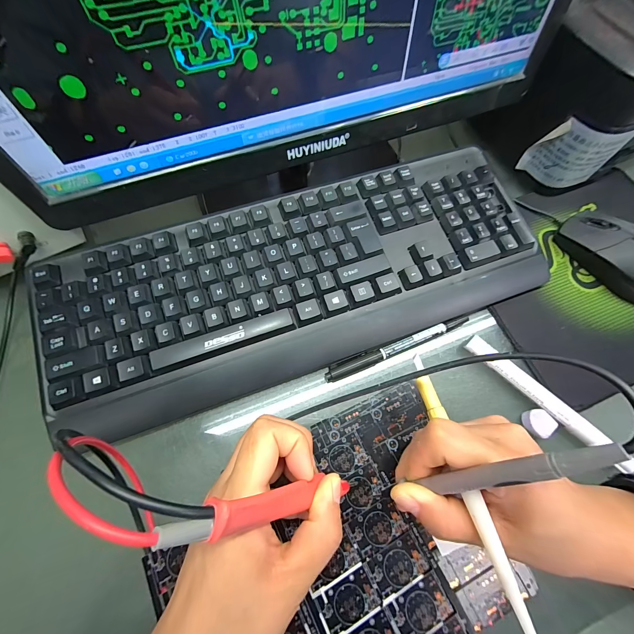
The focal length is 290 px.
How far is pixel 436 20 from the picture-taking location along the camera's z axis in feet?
0.69

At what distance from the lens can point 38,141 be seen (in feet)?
0.60

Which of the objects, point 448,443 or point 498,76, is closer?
point 448,443

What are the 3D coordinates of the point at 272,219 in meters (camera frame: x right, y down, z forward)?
(-0.040, -0.089, 0.265)

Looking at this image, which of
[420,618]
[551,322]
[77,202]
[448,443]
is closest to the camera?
[448,443]

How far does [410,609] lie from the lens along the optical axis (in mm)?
180

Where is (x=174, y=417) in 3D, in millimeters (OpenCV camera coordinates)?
(-112, 79, 228)

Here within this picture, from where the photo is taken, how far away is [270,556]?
13.7cm

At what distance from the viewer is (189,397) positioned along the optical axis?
0.745ft

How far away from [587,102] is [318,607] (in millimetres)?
437

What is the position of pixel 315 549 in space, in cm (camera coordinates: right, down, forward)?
(-0.1, 11.4, 14.2)

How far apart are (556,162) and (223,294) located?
35.0cm

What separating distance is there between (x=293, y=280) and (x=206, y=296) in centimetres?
7.3

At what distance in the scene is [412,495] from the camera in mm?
160

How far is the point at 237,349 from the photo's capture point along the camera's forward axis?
0.749 ft

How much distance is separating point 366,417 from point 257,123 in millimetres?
241

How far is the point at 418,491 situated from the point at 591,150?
342 mm

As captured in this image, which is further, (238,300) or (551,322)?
(551,322)

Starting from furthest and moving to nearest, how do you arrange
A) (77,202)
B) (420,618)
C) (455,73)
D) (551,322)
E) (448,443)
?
1. (551,322)
2. (455,73)
3. (77,202)
4. (420,618)
5. (448,443)

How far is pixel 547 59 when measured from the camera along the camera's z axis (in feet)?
0.85

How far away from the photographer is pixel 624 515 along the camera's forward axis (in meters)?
0.17

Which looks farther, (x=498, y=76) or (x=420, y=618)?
(x=498, y=76)

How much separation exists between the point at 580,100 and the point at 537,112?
0.04 m
